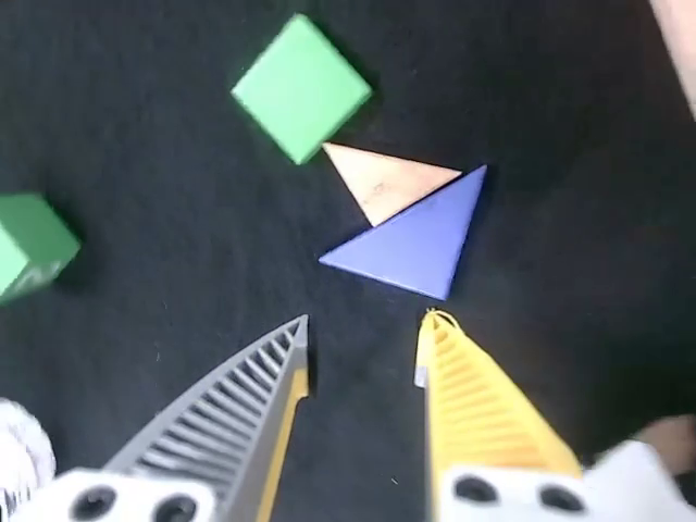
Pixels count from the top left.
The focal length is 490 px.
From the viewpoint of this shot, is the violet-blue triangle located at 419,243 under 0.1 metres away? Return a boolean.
false
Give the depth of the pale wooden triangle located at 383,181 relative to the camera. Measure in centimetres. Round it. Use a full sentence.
Looking through the camera, the pale wooden triangle located at 383,181 is about 17 centimetres away.
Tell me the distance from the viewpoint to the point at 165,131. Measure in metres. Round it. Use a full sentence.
The camera sees the point at 165,131 at a depth of 0.19 metres.
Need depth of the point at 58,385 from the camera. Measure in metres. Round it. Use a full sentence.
The depth of the point at 58,385 is 0.23 metres.
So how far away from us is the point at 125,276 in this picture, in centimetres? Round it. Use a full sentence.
From the lens, the point at 125,276 is about 20 centimetres away.
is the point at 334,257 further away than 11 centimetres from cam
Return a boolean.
true
